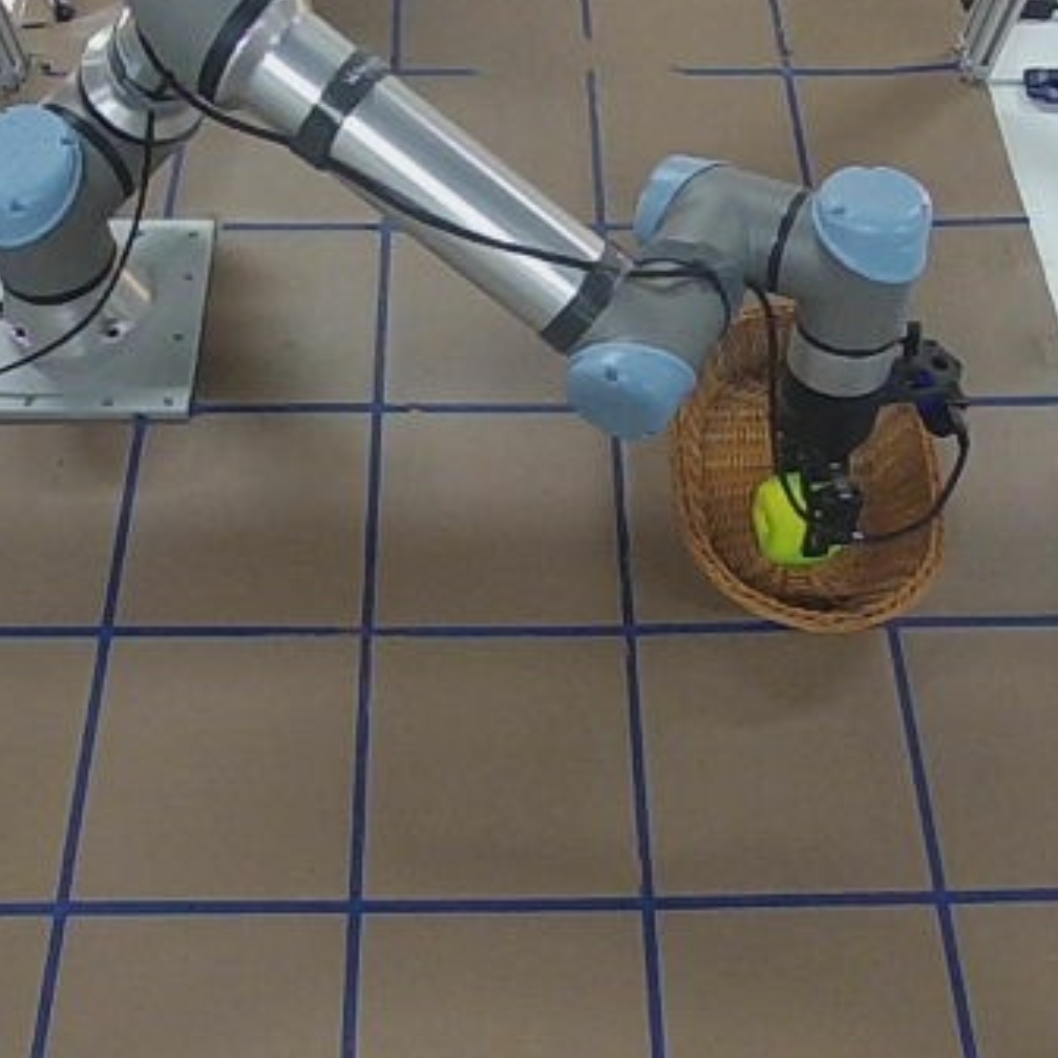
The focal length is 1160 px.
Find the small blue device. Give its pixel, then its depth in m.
(1043, 83), 1.498 m
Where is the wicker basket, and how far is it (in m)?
(728, 436), 1.144 m
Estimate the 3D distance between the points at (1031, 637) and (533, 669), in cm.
45.3
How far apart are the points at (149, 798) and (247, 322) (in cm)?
50.0
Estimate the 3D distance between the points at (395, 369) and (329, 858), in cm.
49.1
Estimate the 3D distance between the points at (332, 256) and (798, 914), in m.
0.803
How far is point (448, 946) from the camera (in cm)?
93.1
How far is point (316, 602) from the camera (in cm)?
107.9
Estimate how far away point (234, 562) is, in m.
1.100
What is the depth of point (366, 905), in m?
0.946
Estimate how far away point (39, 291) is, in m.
1.103
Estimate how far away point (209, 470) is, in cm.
115.0
